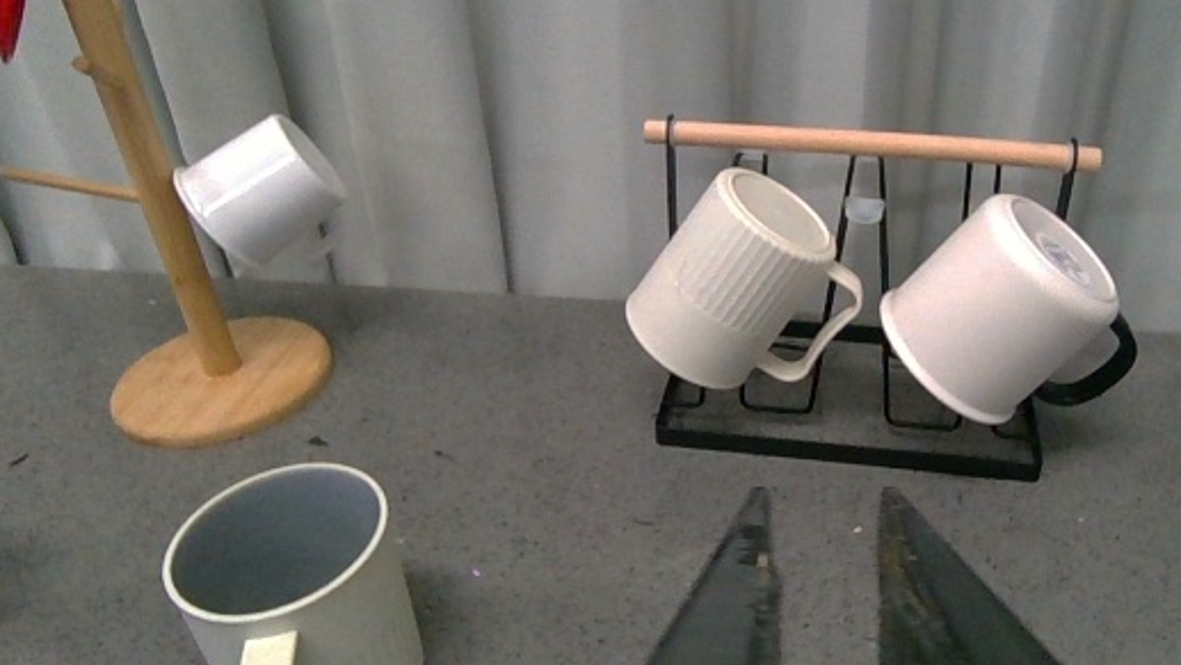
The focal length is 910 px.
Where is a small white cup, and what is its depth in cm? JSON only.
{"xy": [750, 254], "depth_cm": 45.5}
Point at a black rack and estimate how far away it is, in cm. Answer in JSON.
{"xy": [871, 419], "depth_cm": 56.6}
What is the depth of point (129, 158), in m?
0.502
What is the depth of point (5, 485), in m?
0.517
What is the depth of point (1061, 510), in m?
0.500
